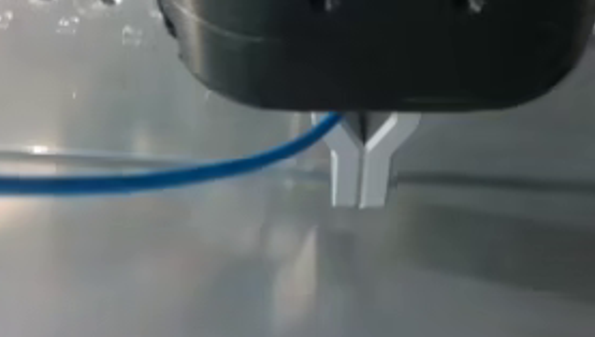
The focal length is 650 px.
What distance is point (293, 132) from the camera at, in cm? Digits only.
18.5
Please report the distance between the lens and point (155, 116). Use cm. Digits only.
18.3
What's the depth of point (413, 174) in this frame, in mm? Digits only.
179
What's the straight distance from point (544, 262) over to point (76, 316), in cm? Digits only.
11.2
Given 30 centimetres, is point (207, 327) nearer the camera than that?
yes
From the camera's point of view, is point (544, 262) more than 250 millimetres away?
no
